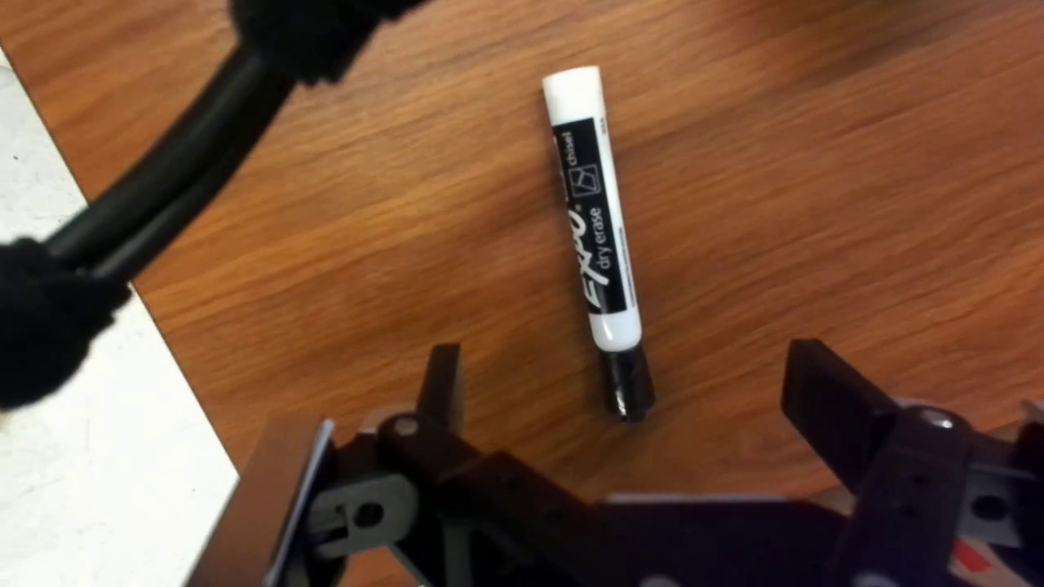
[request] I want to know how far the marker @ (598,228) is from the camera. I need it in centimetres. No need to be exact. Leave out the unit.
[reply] 19
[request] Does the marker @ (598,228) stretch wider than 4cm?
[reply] no
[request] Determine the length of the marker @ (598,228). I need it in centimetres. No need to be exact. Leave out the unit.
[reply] 12
